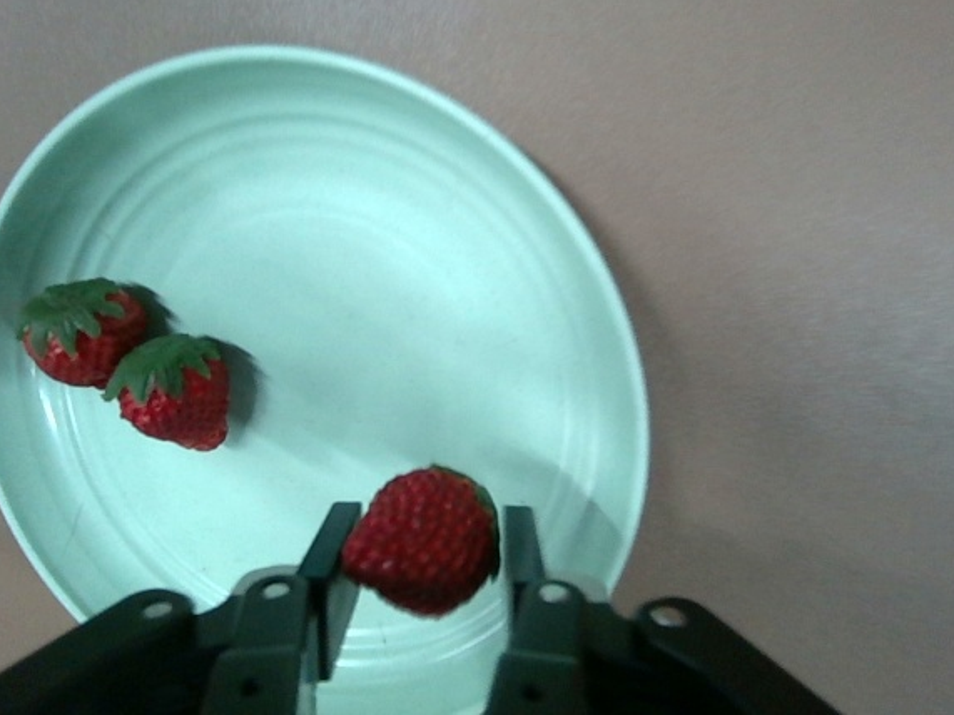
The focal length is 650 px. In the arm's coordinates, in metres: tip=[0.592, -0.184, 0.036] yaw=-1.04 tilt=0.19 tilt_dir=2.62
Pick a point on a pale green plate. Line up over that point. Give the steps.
Pale green plate: at (435, 212)
Where the gripper would land: (430, 566)
Gap right in the picture ≈ -0.003 m
Gap up in the picture ≈ 0.088 m
Picture right, in the arm's axes = (cos(yaw), sin(yaw)) = (cos(-1.04), sin(-1.04)) = (0.506, -0.862)
Picture up, in the arm's axes = (-sin(yaw), cos(yaw)) = (0.862, 0.506)
Move = gap right * picture right + gap up * picture up = -0.003 * (0.506, -0.862) + 0.088 * (0.862, 0.506) = (0.074, 0.047) m
Goal = tip + move = (0.592, -0.184) + (0.074, 0.047) = (0.666, -0.137) m
Distance to move = sqrt(0.074^2 + 0.047^2) = 0.088 m
Lined up to begin with (within 0.02 m)? 0.088 >= 0.02, so no
